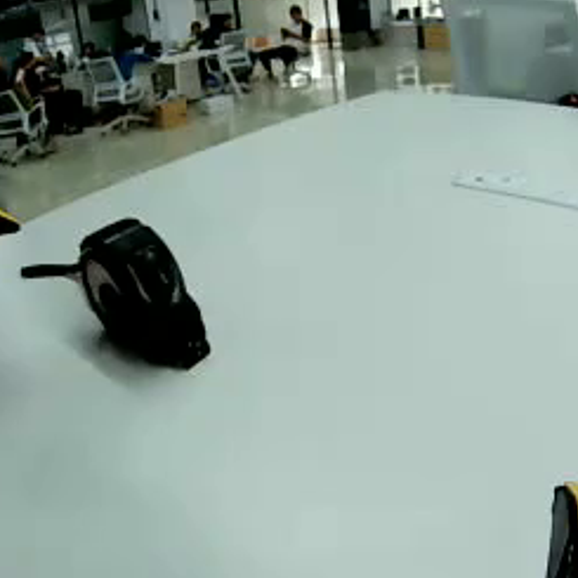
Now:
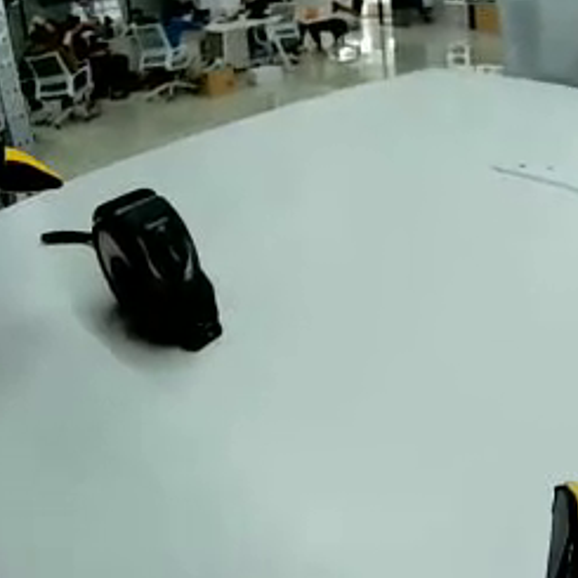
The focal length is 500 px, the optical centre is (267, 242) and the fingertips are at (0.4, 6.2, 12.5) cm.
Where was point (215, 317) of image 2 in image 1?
[203, 337]
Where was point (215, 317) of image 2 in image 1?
[203, 337]
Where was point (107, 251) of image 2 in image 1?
[96, 279]
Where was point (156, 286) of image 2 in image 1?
[147, 310]
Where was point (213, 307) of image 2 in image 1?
[201, 328]
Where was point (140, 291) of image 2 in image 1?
[129, 316]
